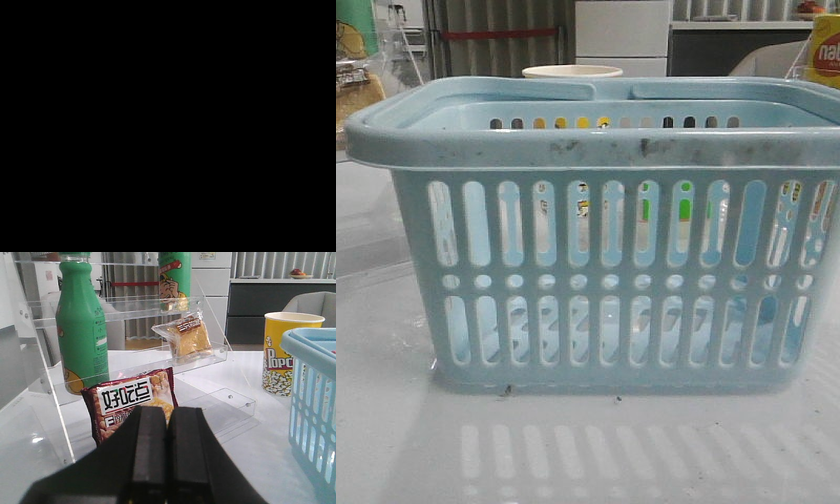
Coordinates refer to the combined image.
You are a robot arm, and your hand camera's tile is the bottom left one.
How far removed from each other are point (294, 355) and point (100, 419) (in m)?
0.262

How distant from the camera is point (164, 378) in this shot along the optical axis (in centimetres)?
39.6

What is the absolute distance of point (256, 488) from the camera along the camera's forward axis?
1.122ft

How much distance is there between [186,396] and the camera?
1.963 feet

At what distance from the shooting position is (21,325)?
400 millimetres

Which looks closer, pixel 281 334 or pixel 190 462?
pixel 190 462

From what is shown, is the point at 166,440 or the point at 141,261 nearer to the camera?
the point at 166,440

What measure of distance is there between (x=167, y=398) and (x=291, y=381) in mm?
332

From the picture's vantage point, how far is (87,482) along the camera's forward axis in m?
0.065

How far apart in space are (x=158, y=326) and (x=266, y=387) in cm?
31.3

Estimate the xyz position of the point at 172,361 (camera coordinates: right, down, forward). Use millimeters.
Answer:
(7, -9, 452)

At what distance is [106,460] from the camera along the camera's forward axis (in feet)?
0.248

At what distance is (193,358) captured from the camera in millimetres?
482

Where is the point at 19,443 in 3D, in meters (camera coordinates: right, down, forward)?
(-0.248, 0.127, 0.431)

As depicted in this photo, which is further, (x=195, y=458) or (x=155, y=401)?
(x=155, y=401)

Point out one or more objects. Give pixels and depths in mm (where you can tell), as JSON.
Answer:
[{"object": "clear tiered shelf", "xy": [210, 352]}, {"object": "green bottle", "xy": [81, 331], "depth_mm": 342}, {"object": "maroon-edged snack packet", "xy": [131, 404]}, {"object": "yellow popcorn cup", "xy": [286, 354]}, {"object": "bread", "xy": [190, 338], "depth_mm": 487}]

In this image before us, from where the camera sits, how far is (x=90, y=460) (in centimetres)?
7.5

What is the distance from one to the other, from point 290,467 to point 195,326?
11.02 inches
